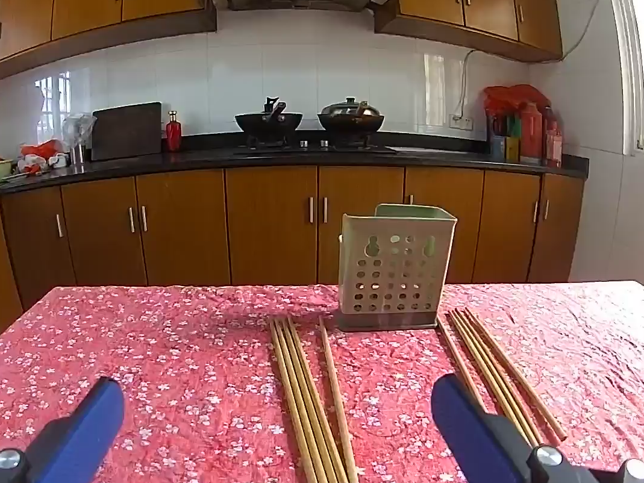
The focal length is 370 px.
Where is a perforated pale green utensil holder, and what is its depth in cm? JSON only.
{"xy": [393, 255], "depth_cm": 41.4}
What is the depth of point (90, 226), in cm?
152.0
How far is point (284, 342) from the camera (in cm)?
42.7
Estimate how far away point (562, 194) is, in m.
1.553
